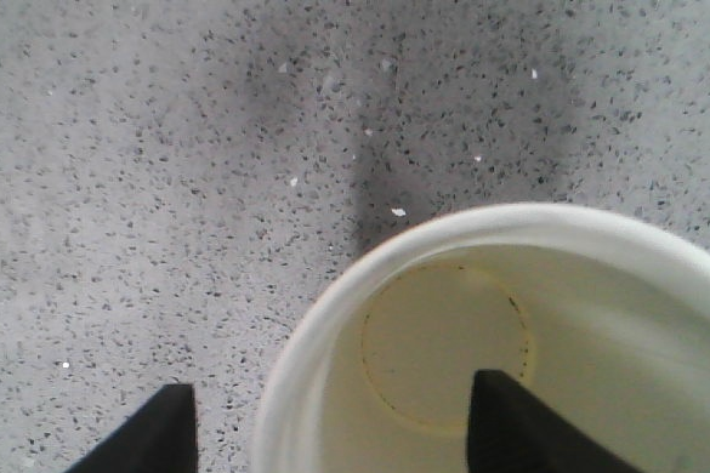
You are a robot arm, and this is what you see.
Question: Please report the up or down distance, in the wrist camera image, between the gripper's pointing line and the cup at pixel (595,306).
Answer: 9 millimeters up

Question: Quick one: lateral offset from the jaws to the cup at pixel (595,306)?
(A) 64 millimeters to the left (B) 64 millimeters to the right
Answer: (B) 64 millimeters to the right

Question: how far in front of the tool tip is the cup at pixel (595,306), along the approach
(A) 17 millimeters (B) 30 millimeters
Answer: (B) 30 millimeters

